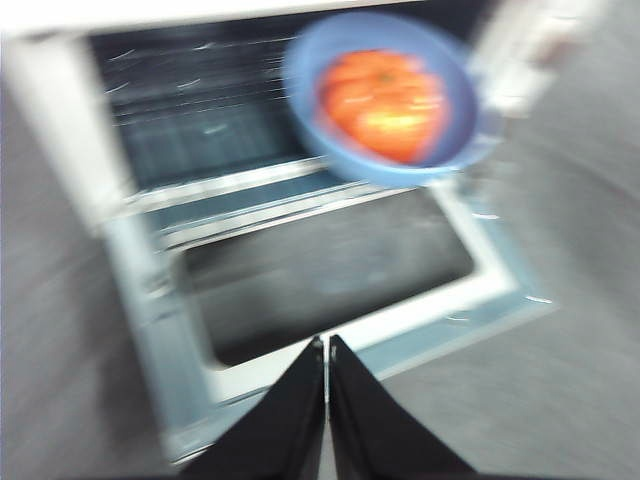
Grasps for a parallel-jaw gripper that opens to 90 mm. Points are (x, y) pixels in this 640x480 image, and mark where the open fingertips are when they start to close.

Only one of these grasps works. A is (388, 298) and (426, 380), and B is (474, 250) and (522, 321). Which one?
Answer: A

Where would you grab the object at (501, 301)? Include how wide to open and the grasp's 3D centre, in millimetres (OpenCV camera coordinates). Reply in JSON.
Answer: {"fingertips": [[431, 285], [470, 356]], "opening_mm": 62, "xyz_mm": [98, 64, 365]}

